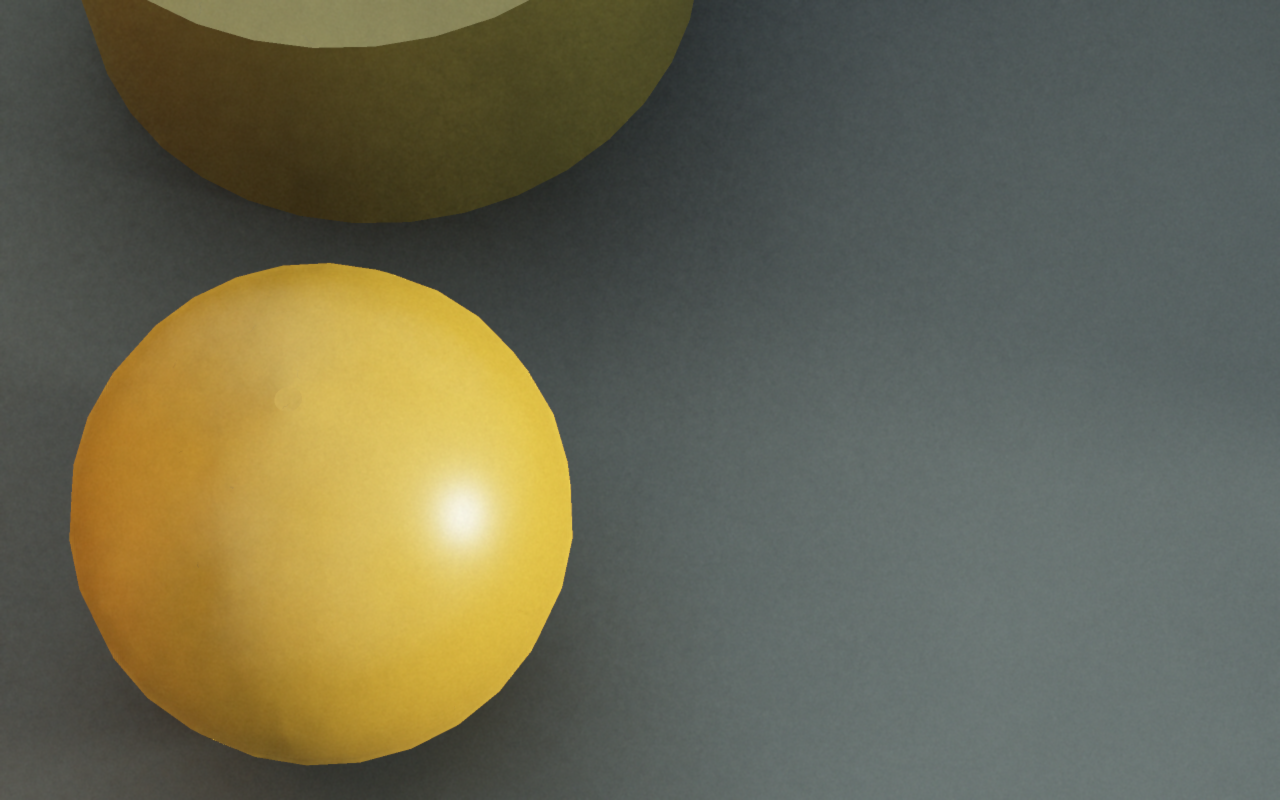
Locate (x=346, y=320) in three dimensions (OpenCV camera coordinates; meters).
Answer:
(-0.037, -0.010, 0.371)

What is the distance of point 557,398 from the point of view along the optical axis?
0.44 m

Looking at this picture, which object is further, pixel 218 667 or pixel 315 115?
pixel 315 115

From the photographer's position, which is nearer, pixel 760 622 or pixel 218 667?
pixel 218 667

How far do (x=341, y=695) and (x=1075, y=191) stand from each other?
0.491 ft

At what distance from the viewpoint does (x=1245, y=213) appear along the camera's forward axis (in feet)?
1.47

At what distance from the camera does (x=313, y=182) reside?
443mm

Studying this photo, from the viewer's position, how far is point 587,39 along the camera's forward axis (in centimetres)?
43.0

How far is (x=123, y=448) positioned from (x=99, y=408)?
12 mm

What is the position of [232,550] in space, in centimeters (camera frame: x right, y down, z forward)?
(-5.0, 1.8, 36.0)

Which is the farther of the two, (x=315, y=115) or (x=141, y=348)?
(x=315, y=115)

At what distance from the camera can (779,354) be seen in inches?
17.27

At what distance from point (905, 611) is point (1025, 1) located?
0.352 feet

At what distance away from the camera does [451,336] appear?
0.38 m

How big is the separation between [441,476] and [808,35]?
0.13 meters

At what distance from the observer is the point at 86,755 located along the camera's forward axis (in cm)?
41.3

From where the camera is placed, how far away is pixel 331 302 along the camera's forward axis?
1.225 ft

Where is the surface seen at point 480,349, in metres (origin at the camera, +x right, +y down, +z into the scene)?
(-0.021, -0.007, 0.380)

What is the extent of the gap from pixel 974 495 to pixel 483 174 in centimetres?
8.9

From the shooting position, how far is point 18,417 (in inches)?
17.25

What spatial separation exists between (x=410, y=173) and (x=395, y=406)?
3.24 inches
